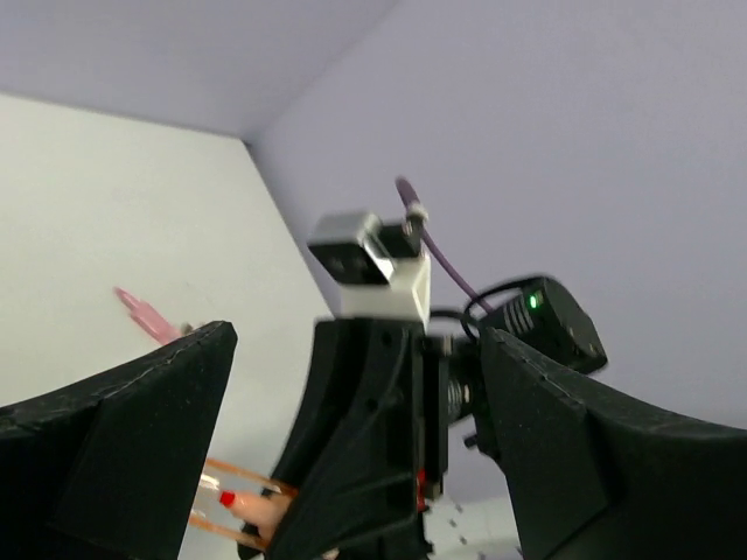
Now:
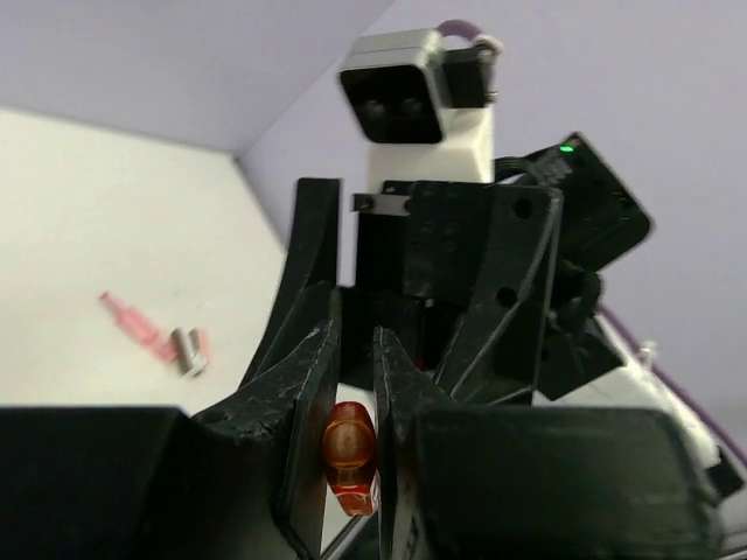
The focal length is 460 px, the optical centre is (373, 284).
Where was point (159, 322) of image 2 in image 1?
[171, 317]
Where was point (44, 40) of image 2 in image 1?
[63, 34]
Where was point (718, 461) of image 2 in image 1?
hidden
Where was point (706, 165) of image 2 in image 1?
[716, 184]
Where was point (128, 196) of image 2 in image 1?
[142, 188]
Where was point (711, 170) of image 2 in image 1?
[721, 191]
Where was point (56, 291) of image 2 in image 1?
[73, 287]
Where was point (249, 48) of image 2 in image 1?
[265, 40]
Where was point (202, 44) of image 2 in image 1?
[218, 37]
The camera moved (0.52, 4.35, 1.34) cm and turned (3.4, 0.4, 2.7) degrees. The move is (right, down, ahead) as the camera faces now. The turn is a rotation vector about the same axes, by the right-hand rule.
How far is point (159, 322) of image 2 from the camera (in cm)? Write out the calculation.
In image 1: (171, 317)
Lens distortion: small
Corrected for the turn = (171, 317) rotated by (-3.4, -0.4, -2.7) degrees = (168, 354)
Disparity in y = 354 - 322 = 32 px
Pixels from centre = 354 - 284 = 70 px
Depth = (focal length * move down - pixels from centre * move ahead) / disparity = (460 * 4.35 - 70 * 1.34) / 32 = (2001 - 93.8) / 32 = 1907.2 / 32 = 59.6 cm
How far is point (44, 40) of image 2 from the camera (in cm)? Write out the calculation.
In image 1: (63, 34)
Lens distortion: small
Corrected for the turn = (63, 34) rotated by (-3.4, -0.4, -2.7) degrees = (57, 82)
Disparity in y = 82 - 40 = 42 px
Pixels from centre = 82 - 284 = -202 px
Depth = (focal length * move down - pixels from centre * move ahead) / disparity = (460 * 4.35 - (-202) * 1.34) / 42 = (2001 - (-270.68)) / 42 = 2271.68 / 42 = 54.1 cm
